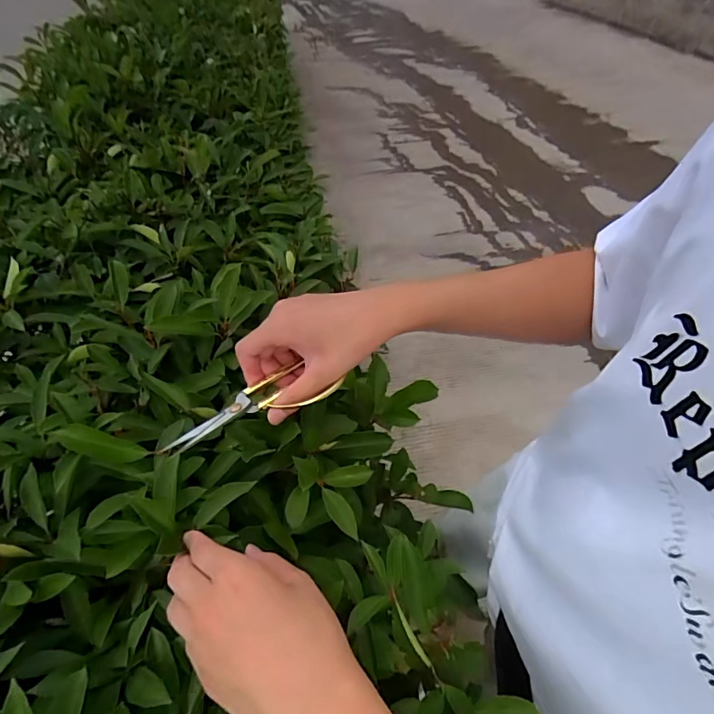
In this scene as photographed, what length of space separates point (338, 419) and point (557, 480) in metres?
0.22

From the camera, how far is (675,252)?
28.8 cm

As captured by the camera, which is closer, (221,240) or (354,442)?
(354,442)

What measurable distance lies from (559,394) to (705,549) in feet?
5.64

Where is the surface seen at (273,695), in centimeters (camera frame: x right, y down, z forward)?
(-4.5, 18.1, 24.0)

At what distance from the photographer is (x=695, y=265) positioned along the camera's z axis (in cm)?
26.0

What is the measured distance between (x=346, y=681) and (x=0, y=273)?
0.72 m

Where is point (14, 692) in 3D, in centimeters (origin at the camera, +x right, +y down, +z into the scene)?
(-21.8, 21.4, 28.6)

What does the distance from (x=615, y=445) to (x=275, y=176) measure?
90.4cm

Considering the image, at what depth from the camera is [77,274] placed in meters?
0.63

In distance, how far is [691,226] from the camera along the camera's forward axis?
10.94 inches

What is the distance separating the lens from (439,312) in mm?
406

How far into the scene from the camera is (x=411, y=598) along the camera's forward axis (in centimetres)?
35.3

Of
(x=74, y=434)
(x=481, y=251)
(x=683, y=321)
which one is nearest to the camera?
(x=683, y=321)

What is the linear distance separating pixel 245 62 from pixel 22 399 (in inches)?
53.62

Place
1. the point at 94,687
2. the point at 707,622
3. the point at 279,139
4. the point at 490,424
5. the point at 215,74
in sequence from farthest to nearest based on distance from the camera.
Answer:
the point at 490,424
the point at 215,74
the point at 279,139
the point at 94,687
the point at 707,622

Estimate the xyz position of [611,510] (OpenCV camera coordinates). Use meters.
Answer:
(0.170, 0.102, 0.300)

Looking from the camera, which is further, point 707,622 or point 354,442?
point 354,442

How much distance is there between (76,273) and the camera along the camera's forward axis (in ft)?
2.06

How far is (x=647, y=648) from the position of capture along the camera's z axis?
248mm

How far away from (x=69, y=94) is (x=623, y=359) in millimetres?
1362

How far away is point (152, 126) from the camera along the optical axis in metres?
1.19
